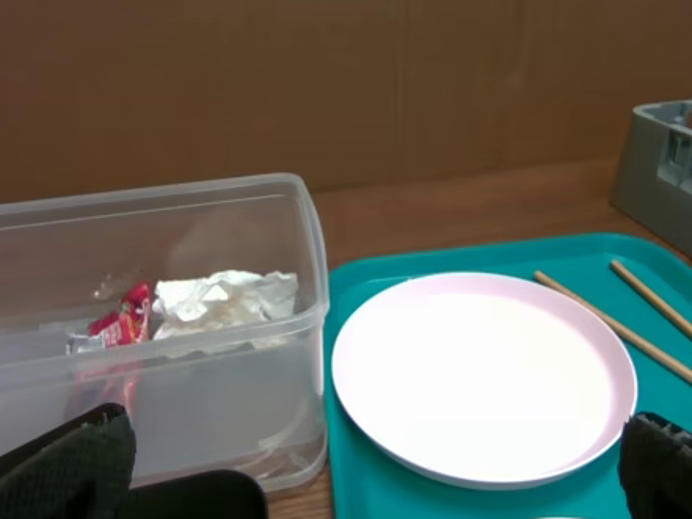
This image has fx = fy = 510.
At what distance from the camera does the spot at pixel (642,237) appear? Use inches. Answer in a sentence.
From the lens, the spot at pixel (642,237) is about 19.1 in away.

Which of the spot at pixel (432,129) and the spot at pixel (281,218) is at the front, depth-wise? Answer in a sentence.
In this photo, of the spot at pixel (432,129) and the spot at pixel (281,218), the one closer to the camera is the spot at pixel (281,218).

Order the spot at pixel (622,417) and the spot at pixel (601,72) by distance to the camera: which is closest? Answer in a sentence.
Between the spot at pixel (622,417) and the spot at pixel (601,72), the one closer to the camera is the spot at pixel (622,417).

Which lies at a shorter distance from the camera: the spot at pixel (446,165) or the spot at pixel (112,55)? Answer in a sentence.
Of the two, the spot at pixel (446,165) and the spot at pixel (112,55), the one nearest the camera is the spot at pixel (112,55).

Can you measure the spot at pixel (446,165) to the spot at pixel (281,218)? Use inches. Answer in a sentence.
The spot at pixel (281,218) lies at a distance from the spot at pixel (446,165) of about 12.2 in.

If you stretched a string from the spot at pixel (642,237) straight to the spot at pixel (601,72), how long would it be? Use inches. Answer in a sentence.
The spot at pixel (601,72) lies at a distance from the spot at pixel (642,237) of about 9.5 in.

